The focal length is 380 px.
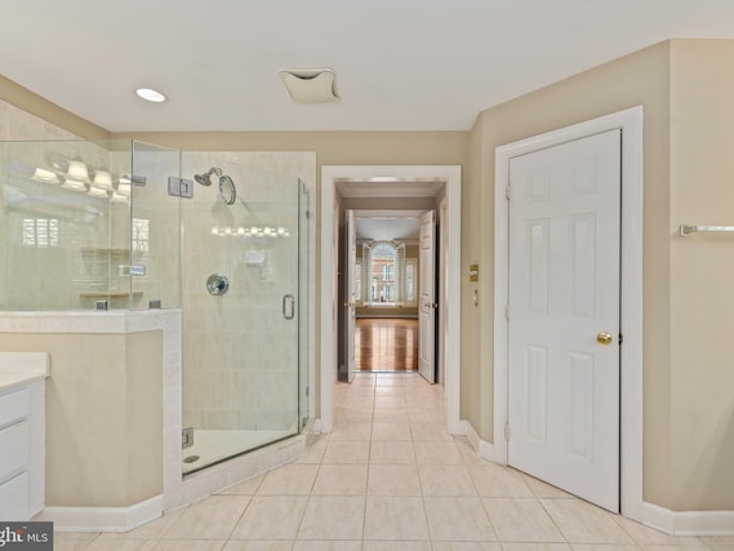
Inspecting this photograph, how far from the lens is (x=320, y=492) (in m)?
2.25

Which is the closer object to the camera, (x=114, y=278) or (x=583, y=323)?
(x=583, y=323)

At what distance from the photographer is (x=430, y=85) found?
7.79ft

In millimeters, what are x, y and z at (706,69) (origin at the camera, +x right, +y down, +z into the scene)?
(1680, -1021, 1851)

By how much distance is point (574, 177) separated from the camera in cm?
218

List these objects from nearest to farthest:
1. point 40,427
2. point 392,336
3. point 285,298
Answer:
point 40,427
point 285,298
point 392,336

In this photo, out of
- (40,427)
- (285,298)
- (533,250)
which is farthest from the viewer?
(285,298)

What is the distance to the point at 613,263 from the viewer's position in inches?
79.0

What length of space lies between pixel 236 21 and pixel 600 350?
248 centimetres

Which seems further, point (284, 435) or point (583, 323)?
point (284, 435)

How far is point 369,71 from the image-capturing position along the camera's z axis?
2215mm

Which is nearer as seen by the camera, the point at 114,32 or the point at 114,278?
the point at 114,32

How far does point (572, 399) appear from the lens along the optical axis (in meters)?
2.19

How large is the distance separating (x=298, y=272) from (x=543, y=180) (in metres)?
1.84

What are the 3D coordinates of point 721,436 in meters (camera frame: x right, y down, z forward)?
(1.75, 0.80, 1.85)

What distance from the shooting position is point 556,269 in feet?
7.40

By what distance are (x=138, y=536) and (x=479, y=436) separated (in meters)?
2.12

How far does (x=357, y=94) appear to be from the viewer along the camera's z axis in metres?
2.50

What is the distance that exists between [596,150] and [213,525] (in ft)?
9.29

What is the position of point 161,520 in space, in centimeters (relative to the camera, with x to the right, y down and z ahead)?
(-104, 125, 198)

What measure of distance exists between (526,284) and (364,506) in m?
1.62

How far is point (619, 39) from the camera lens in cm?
186

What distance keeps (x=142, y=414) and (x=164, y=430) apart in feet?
0.51
